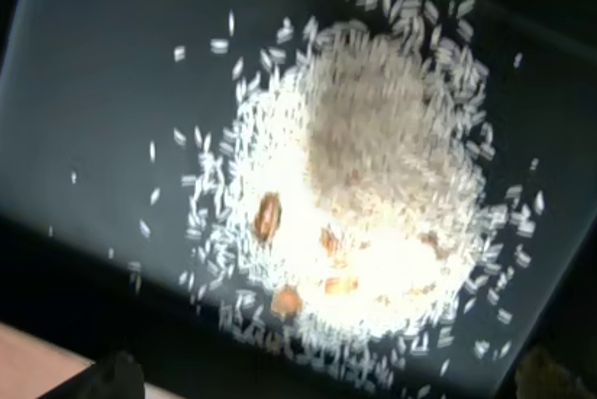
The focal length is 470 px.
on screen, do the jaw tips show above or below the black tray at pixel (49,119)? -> The jaw tips appear below the black tray at pixel (49,119) in the 2D image.
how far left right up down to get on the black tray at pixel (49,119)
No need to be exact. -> 5 inches to the left and 1 inch up.
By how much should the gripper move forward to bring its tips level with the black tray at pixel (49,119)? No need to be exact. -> The black tray at pixel (49,119) is 5 inches ahead.
